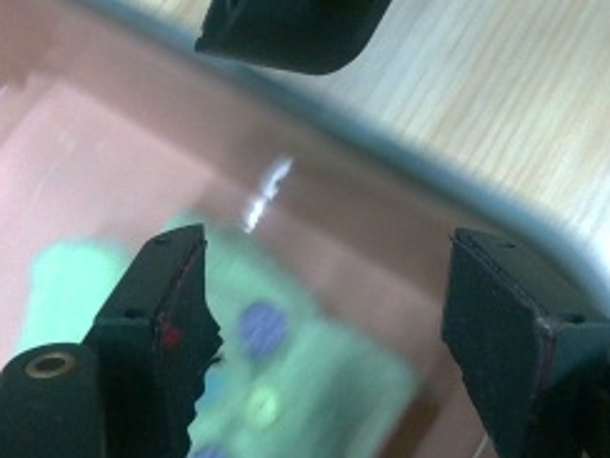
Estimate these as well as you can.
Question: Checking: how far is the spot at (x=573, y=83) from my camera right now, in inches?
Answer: 8 in.

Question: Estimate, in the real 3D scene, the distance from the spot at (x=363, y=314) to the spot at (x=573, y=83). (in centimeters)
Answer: 12 cm.

